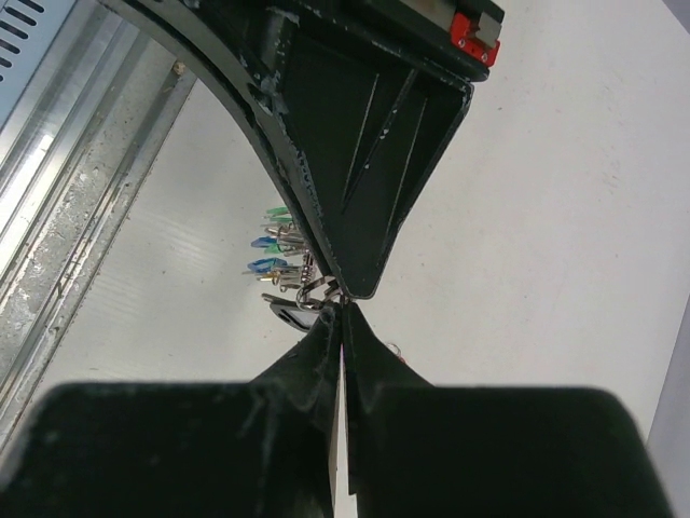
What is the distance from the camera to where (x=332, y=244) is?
0.140 m

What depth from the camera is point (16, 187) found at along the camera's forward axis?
283 millimetres

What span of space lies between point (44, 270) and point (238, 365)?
0.509 ft

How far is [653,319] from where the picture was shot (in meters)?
0.572

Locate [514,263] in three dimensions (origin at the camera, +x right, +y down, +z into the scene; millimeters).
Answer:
(186, 2, 463)

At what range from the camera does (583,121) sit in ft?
1.656

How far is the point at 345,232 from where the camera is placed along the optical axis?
14.2 centimetres

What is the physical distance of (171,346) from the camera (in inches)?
12.69

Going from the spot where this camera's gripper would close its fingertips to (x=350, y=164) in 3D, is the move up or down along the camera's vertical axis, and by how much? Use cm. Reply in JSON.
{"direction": "up", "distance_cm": 4.9}

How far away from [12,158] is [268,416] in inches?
13.48

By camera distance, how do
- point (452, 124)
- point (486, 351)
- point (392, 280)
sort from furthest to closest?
point (486, 351) > point (392, 280) > point (452, 124)

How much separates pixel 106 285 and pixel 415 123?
0.873 ft

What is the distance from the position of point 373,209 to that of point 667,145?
630 mm

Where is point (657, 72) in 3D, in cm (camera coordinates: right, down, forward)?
(41.9, -25.5, 56.1)

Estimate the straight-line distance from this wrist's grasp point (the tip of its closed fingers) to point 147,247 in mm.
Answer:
224

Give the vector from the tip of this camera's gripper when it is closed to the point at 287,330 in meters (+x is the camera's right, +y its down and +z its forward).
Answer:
(-0.049, 0.041, 0.211)

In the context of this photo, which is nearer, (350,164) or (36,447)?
(36,447)

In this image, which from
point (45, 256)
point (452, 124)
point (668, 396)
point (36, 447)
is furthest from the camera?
point (668, 396)

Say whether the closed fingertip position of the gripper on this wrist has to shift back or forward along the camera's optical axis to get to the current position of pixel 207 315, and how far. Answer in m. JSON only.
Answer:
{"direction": "forward", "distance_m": 0.183}

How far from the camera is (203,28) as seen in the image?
94 mm

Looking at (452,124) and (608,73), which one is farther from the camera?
(608,73)

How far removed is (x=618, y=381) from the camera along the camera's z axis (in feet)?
1.782

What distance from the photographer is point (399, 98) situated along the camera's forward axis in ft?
0.410

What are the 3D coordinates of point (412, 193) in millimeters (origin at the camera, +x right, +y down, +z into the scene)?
(23, -24, 145)

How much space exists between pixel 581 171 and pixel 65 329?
21.71 inches

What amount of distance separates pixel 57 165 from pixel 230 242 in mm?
130

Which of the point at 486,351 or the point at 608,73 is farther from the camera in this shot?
the point at 608,73
